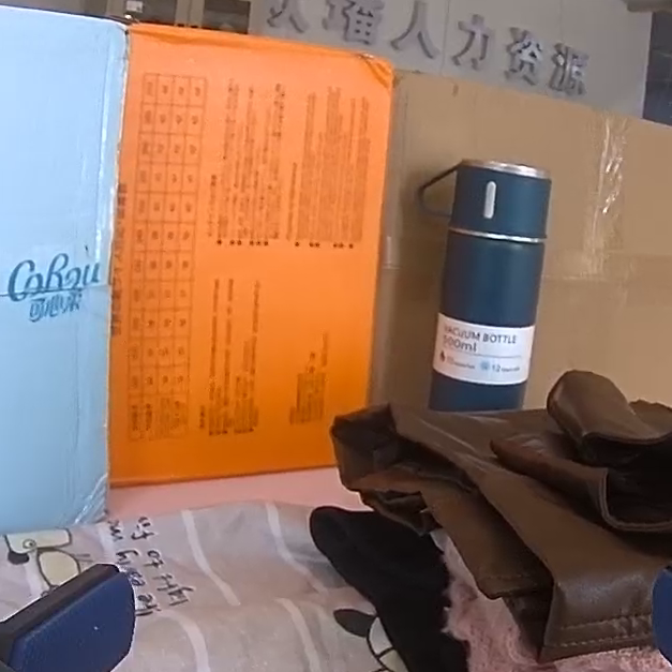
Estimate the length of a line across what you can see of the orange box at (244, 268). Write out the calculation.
Actual span ≈ 28.8 cm
Opposite edges: (228, 477), (263, 37)
Span in the image = √((263 - 228)² + (477 - 37)²) = 441 px
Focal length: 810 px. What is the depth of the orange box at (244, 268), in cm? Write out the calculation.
Distance from the camera = focal length × actual span / span in the image = 810 × 28.8 / 441 = 52.9 cm
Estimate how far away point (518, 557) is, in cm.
25.9
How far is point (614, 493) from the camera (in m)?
0.29
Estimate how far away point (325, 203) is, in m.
0.52
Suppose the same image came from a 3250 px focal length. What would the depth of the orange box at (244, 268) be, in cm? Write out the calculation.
Distance from the camera = focal length × actual span / span in the image = 3250 × 28.8 / 441 = 212.2 cm
